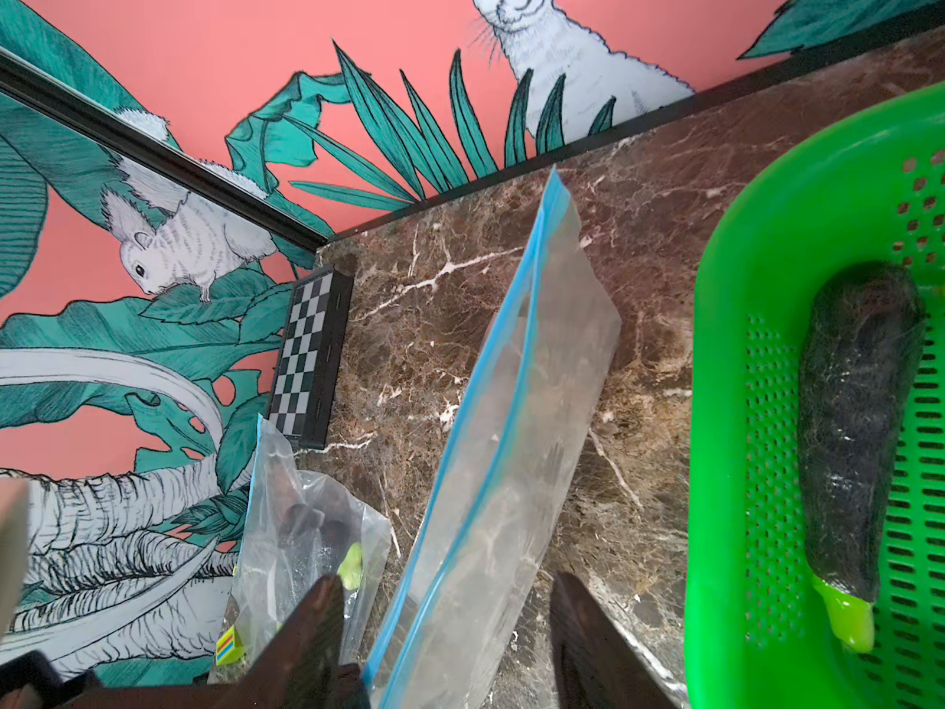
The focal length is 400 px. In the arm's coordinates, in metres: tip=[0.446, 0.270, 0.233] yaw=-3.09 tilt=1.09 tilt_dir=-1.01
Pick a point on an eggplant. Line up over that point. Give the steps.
Eggplant: at (862, 350)
Spot straight below the gripper: (686, 573)
Error right in the picture ≈ 0.102 m
Error up in the picture ≈ 0.089 m
Picture right, in the arm's axes = (cos(yaw), sin(yaw)) = (cos(-3.09), sin(-3.09)) = (-0.999, -0.052)
Picture up, in the arm's axes = (-sin(yaw), cos(yaw)) = (0.052, -0.999)
Move = error right * picture right + error up * picture up = 0.102 * (-0.999, -0.052) + 0.089 * (0.052, -0.999) = (-0.097, -0.094) m
Target = tip + move = (0.446, 0.270) + (-0.097, -0.094) = (0.349, 0.176) m
Distance to move = sqrt((-0.097)^2 + (-0.094)^2) = 0.135 m
Lined up before the move (within 0.02 m)? 0.135 >= 0.02, so no
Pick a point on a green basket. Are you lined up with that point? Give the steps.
Green basket: at (893, 188)
Spot straight below the gripper: (686, 573)
Error right in the picture ≈ 0.126 m
Error up in the picture ≈ 0.140 m
Picture right, in the arm's axes = (cos(yaw), sin(yaw)) = (cos(-3.09), sin(-3.09)) = (-0.999, -0.052)
Picture up, in the arm's axes = (-sin(yaw), cos(yaw)) = (0.052, -0.999)
Move = error right * picture right + error up * picture up = 0.126 * (-0.999, -0.052) + 0.140 * (0.052, -0.999) = (-0.119, -0.146) m
Target = tip + move = (0.446, 0.270) + (-0.119, -0.146) = (0.327, 0.124) m
Distance to move = sqrt((-0.119)^2 + (-0.146)^2) = 0.188 m
Lined up (within 0.02 m)? 0.188 >= 0.02, so no
